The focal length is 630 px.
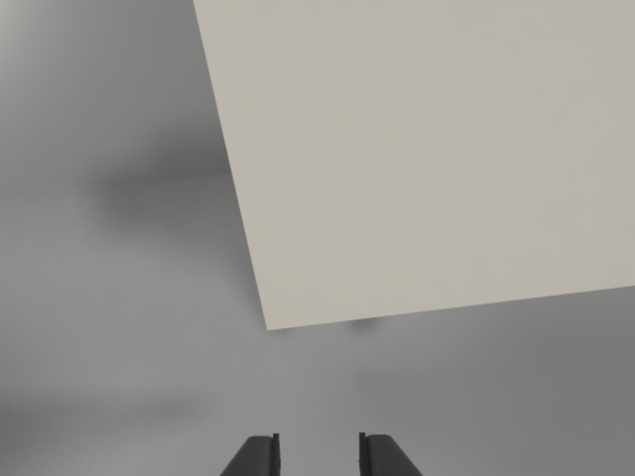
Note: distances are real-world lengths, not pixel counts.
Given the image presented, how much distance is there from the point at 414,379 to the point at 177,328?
0.035 m

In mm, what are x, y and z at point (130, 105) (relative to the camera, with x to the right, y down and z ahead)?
(-23, -16, 76)

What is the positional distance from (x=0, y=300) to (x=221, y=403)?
3.5cm

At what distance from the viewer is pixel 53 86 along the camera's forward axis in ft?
0.245

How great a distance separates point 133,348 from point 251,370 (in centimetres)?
1.7

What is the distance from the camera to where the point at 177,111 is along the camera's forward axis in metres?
0.076

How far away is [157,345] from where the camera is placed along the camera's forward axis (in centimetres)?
9.1

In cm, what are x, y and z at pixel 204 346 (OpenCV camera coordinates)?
(-1.6, 1.6, 9.1)

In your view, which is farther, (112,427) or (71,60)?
(112,427)

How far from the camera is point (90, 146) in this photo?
7.8 cm

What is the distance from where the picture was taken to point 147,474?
0.102 m

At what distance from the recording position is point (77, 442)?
0.099 metres

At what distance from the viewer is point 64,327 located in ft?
0.294

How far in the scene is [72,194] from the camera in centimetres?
8.1

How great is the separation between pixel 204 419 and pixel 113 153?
44 mm

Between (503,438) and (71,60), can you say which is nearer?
(71,60)
